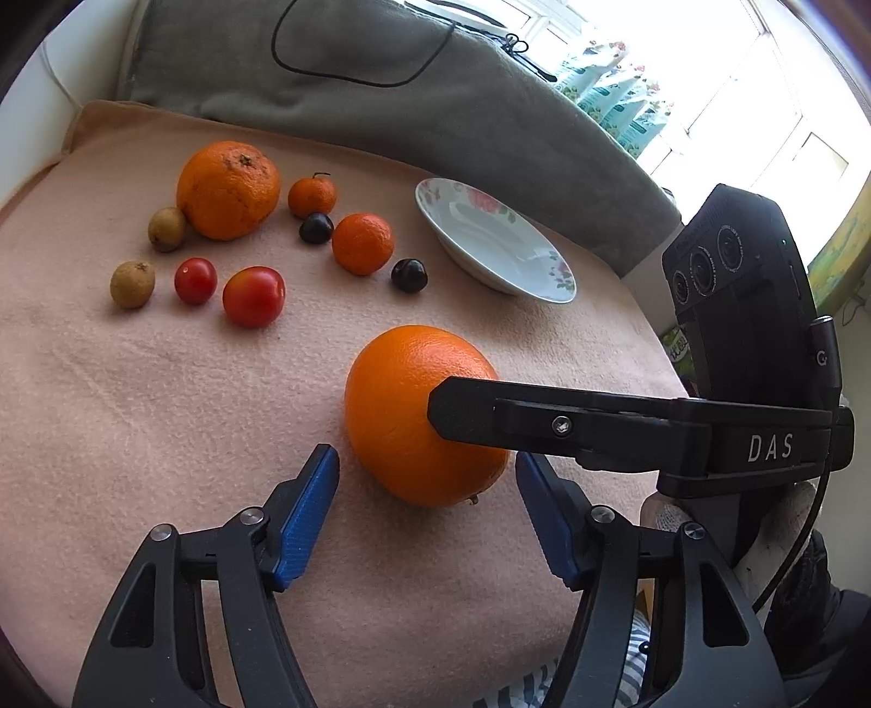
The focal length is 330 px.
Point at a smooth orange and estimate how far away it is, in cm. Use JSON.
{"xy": [394, 374], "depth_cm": 11.1}
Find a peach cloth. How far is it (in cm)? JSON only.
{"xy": [403, 571], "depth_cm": 11.5}
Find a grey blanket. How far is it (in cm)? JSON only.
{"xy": [476, 118], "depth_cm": 28.3}
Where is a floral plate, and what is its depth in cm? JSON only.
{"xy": [491, 242], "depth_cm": 32.7}
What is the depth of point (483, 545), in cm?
13.8
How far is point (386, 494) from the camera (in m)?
0.13
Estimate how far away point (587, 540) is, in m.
0.07
